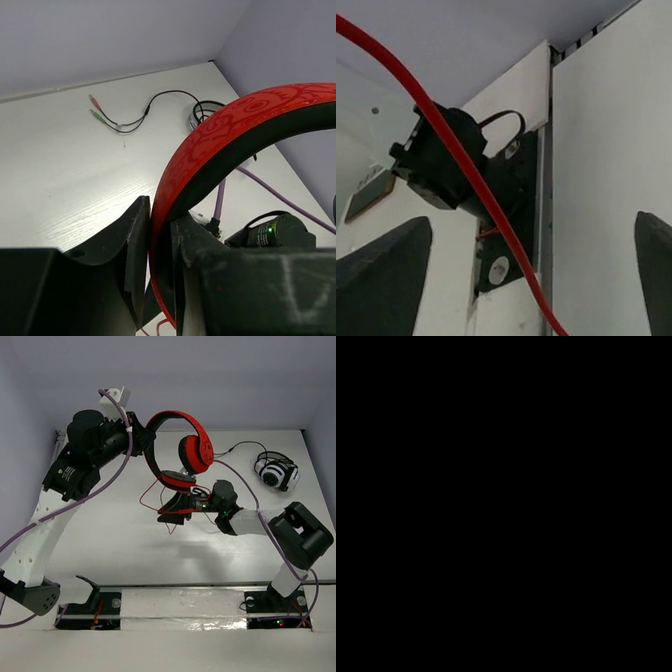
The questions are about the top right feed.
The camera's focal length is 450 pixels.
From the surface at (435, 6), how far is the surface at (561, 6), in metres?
Looks like 0.182m.
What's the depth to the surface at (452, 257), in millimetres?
Estimated at 561mm.
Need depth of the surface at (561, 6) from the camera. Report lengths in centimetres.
The surface at (561, 6) sits about 63.3cm away.
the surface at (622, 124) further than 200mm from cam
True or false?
true
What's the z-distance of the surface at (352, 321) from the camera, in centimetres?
The camera is 9.4cm from the surface at (352, 321).
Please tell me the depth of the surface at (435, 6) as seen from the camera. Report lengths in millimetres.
That's 665mm.
